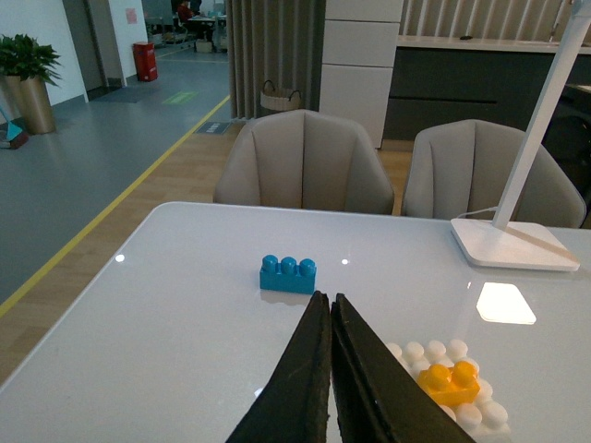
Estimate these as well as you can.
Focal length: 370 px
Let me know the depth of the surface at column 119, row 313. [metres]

0.599 metres.

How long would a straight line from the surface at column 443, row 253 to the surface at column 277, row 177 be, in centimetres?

48.7 centimetres.

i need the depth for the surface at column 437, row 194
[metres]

0.987 metres.

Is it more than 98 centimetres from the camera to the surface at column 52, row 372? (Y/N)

N.

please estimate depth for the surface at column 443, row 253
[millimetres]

773 millimetres.

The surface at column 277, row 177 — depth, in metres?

1.037 metres.

